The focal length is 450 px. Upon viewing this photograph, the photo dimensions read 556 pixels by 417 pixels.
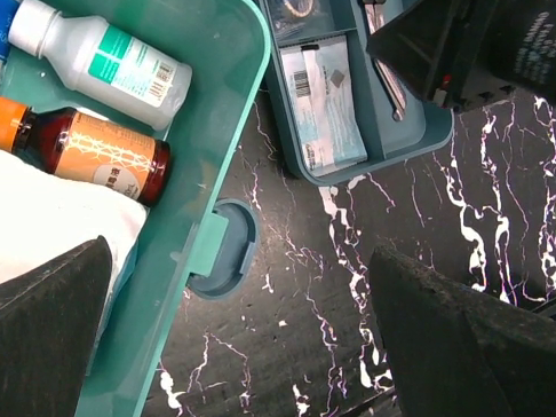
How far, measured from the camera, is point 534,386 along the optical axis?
0.068 m

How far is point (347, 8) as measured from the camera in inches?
13.74

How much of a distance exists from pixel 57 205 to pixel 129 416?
0.101 metres

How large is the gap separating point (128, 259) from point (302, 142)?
0.162 meters

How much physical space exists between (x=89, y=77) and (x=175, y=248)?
0.370ft

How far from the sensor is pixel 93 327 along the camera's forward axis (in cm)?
13.1

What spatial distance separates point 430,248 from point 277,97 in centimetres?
20.3

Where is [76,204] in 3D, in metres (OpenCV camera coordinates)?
(-0.099, -0.002, 0.212)

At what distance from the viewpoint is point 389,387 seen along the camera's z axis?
0.407 meters

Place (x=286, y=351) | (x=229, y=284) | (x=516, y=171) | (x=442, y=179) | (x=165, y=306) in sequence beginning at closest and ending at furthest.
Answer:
(x=165, y=306) < (x=229, y=284) < (x=286, y=351) < (x=442, y=179) < (x=516, y=171)

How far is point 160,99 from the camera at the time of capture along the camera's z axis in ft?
0.835

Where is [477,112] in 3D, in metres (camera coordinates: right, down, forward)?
(0.189, -0.091, 0.438)

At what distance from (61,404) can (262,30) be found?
161 millimetres

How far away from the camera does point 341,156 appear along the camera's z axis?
367 mm

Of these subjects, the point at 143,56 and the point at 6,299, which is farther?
the point at 143,56

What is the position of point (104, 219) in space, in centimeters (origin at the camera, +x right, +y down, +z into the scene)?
(-8.7, 0.5, 22.0)

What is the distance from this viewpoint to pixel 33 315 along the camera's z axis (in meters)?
0.093

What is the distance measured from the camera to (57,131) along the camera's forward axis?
23.0cm

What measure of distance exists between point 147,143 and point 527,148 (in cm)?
39.7

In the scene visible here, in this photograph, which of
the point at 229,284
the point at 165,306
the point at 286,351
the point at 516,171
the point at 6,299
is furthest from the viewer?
the point at 516,171

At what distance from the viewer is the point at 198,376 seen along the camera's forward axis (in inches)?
12.77

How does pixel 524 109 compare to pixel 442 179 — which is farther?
pixel 524 109
